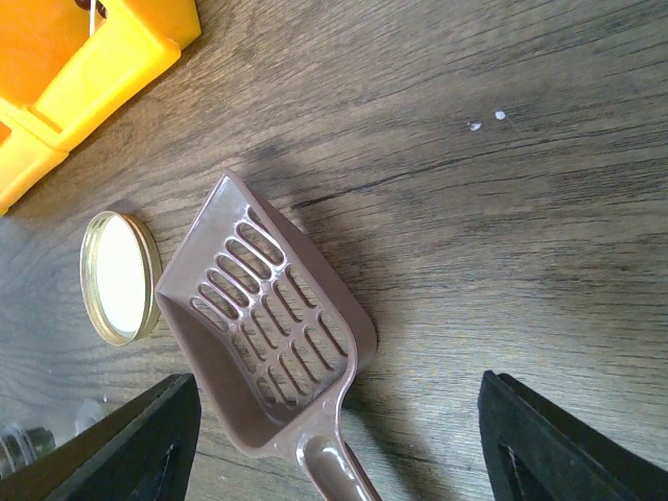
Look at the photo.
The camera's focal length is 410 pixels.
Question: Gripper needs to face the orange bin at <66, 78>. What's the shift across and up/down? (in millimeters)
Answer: left: 136 mm, up: 64 mm

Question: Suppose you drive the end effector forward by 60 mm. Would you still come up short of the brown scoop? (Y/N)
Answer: Y

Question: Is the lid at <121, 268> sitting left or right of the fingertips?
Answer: left

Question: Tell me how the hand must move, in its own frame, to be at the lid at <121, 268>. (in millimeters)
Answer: left: 141 mm, down: 51 mm, forward: 160 mm

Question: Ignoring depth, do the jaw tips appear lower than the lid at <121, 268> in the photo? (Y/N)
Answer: Y

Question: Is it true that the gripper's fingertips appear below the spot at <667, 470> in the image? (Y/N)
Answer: N

